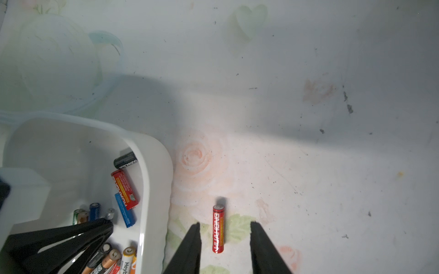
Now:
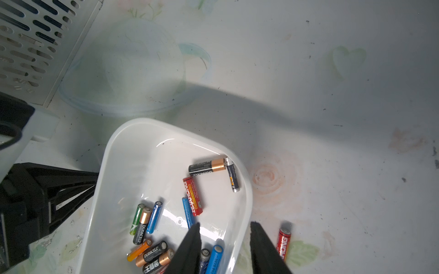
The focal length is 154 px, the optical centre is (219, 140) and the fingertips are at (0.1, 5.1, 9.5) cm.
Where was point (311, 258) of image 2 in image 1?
[250, 230]
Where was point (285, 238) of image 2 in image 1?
[217, 214]
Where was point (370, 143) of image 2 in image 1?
[285, 101]
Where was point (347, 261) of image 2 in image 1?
[283, 225]
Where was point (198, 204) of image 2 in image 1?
[130, 197]
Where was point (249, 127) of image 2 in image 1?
[170, 108]
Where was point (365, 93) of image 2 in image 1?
[273, 50]
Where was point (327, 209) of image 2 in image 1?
[256, 176]
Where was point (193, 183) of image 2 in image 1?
[123, 176]
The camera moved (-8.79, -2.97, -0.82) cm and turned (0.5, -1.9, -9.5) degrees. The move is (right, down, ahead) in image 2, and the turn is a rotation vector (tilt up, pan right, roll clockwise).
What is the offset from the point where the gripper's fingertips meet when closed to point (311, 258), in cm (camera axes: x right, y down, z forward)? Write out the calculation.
Same point in image 1: (250, 230)
Lens distortion: small
Corrected for the turn = (250, 230) rotated by (-0.5, 1.9, 9.5) degrees = (240, 237)
Shift in x = 240 - 311 = -71 px
Pixels from centre = 240 - 219 = 21 px
Depth = (focal length × move right - pixels from centre × move ahead) / shift = (154 × (-8.79) - 21 × (-0.82)) / (-71) = (-1353.66 - (-17.22)) / (-71) = -1336.44 / (-71) = 18.8 cm
Right of the camera ≈ 11.3 cm
Down from the camera ≈ 13.6 cm
From the fingertips = (right, down, depth) - fingertips = (11.3, 13.6, 18.8) - (0.1, 5.1, 9.5) = (11.2, 8.5, 9.3) cm
Would the fingertips close on that exact spot? no
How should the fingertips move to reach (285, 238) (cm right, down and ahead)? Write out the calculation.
Same point in image 1: (217, 214)
Lens distortion: small
Corrected for the turn = (217, 214) rotated by (-0.5, 1.9, 9.5) degrees = (210, 215)
Shift in x = 210 - 285 = -75 px
Pixels from centre = 210 - 219 = -9 px
Depth = (focal length × move right - pixels from centre × move ahead) / shift = (154 × (-8.79) - (-9) × (-0.82)) / (-75) = (-1353.66 - 7.38) / (-75) = -1361.04 / (-75) = 18.1 cm
Right of the camera ≈ 7.8 cm
Down from the camera ≈ 10.8 cm
From the fingertips = (right, down, depth) - fingertips = (7.8, 10.8, 18.1) - (0.1, 5.1, 9.5) = (7.7, 5.7, 8.6) cm
Would the fingertips close on that exact spot? no
